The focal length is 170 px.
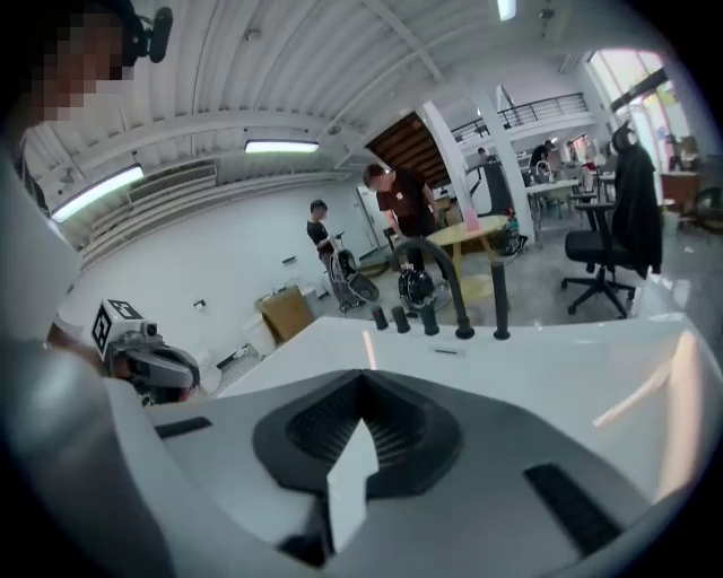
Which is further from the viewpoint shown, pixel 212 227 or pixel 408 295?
pixel 212 227

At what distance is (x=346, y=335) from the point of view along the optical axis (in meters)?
0.727

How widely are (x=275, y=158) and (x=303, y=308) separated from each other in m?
2.658

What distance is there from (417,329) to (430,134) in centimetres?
381.8

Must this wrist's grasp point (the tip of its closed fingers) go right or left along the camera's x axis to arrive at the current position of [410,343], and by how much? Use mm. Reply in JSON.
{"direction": "right", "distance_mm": 157}

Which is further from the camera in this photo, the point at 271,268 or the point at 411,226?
the point at 271,268

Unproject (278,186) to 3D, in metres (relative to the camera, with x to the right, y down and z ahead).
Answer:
(-1.652, -1.968, 2.871)

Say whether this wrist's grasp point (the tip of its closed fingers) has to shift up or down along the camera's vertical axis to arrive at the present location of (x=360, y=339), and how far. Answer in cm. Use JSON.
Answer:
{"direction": "down", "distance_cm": 15.3}

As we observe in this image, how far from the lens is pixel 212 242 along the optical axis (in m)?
2.177

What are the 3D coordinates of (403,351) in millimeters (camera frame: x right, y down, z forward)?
(128, 203, 515)

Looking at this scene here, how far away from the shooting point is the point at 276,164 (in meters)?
2.572

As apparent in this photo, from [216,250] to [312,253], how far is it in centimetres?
180.2

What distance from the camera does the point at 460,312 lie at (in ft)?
1.344

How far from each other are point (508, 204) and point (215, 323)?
488.2 cm

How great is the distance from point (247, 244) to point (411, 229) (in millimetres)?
2647

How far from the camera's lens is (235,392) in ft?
1.928

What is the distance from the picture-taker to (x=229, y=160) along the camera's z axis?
1.840m

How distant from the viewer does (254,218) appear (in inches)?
105.70

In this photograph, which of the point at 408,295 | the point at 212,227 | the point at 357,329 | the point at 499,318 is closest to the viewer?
the point at 499,318

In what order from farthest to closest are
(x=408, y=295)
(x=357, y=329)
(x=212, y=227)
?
(x=212, y=227)
(x=408, y=295)
(x=357, y=329)

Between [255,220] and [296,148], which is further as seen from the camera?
[255,220]

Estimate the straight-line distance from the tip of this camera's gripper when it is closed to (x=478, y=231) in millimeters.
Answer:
992

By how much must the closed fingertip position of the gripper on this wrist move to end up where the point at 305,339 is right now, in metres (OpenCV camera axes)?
(-0.288, 0.212, 0.727)

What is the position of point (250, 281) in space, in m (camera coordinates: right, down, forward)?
(-1.900, -0.099, 2.584)

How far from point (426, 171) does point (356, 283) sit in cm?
327.4

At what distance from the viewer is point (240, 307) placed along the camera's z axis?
7.942ft

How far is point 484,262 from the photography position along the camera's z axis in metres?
2.029
